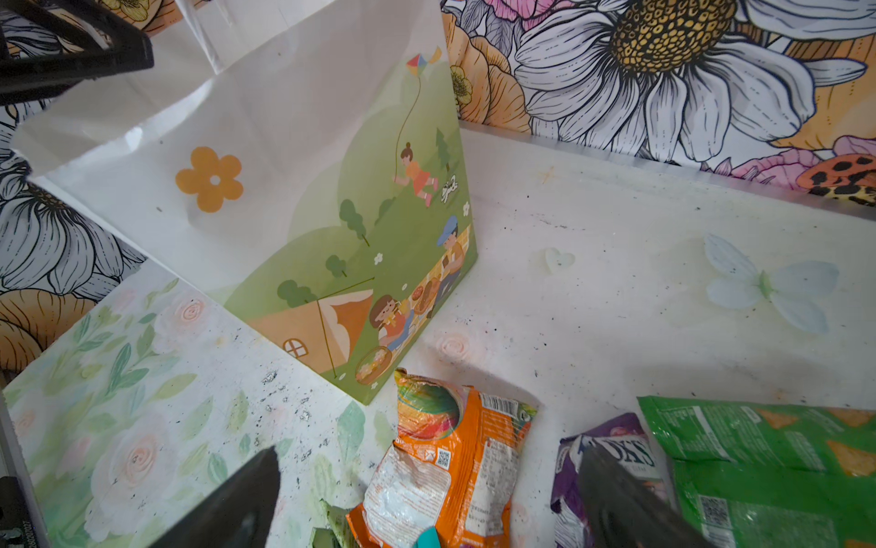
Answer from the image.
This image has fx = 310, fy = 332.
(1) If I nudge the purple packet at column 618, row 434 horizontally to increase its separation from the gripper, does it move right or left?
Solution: Right.
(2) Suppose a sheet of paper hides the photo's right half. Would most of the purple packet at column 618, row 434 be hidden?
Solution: Yes.
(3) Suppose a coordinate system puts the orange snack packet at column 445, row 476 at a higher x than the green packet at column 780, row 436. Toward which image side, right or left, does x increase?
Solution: Left.
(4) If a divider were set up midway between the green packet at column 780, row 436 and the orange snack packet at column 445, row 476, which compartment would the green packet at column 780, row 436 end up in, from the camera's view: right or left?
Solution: Right.
